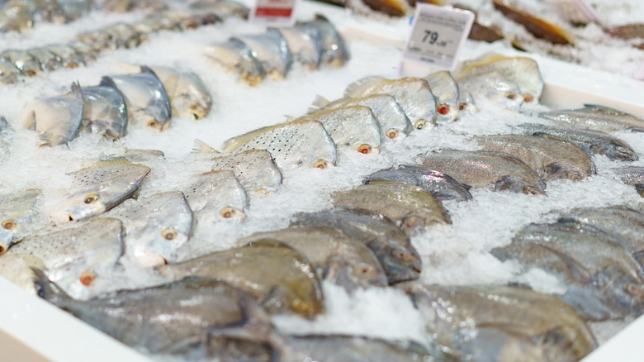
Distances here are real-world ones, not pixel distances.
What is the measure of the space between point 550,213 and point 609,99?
5.41ft

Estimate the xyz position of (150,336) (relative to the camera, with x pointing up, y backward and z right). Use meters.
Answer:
(-0.44, -1.40, -0.49)

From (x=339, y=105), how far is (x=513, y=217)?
1.37 m

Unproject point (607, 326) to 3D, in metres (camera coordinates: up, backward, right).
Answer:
(-0.51, -1.74, 1.00)

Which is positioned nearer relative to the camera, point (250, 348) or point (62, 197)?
point (250, 348)

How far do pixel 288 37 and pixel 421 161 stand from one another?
2.14 metres

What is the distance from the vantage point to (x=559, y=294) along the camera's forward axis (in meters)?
1.69

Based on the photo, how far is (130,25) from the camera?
4211 mm

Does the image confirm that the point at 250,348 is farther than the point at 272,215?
No

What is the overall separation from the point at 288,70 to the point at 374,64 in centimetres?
72

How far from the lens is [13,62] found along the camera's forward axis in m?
3.29

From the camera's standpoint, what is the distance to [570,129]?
9.64 ft

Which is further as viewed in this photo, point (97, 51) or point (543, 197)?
point (97, 51)

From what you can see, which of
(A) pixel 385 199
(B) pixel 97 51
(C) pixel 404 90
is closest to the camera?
(A) pixel 385 199

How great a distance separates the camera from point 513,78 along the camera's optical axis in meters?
3.59

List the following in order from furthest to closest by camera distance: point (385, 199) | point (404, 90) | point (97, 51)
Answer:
point (97, 51) > point (404, 90) > point (385, 199)

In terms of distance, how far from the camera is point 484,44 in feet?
13.8

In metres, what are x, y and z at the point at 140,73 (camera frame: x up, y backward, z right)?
(0.74, -3.38, -1.24)

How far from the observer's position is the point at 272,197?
226 centimetres

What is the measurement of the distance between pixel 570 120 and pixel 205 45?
9.19 feet

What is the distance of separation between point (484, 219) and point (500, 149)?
28.2 inches

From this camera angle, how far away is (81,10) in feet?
14.5

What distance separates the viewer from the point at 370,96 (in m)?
3.03
